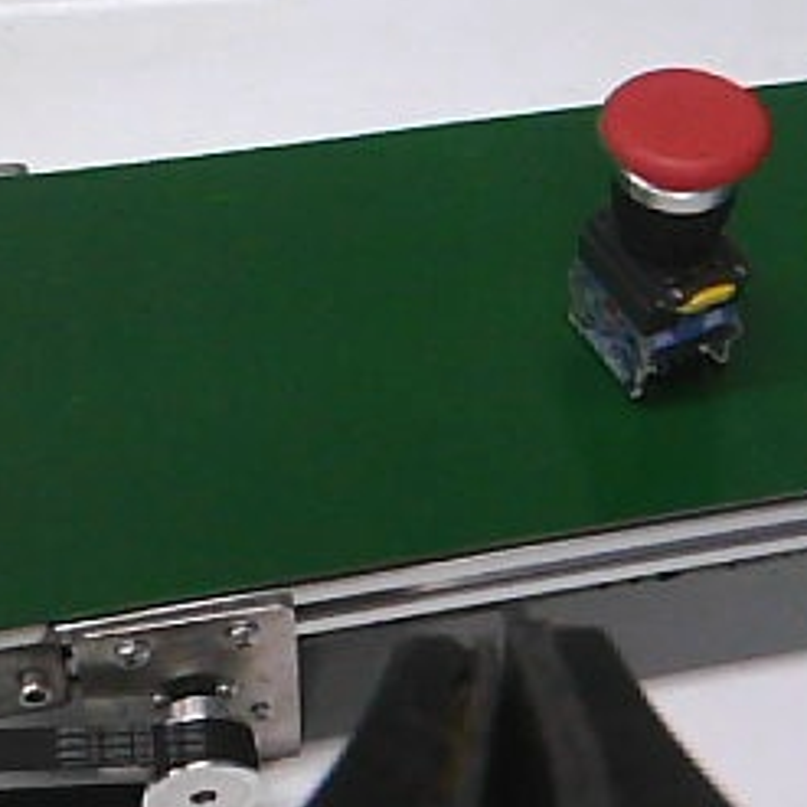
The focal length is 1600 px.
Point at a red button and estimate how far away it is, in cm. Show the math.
Position in the image: (691, 132)
Edge pixels: (602, 130), (769, 130)
Size in pixels = 769 - 602 = 167 px
Physical size ≈ 3.7 cm
Distance from the camera = focal length * physical size / size in pixels = 1600 * 3.7 / 167 = 35.4 cm
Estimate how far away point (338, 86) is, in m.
0.585
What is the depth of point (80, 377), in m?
0.400
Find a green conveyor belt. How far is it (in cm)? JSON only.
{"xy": [115, 387], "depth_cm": 39.8}
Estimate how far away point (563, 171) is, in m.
0.456
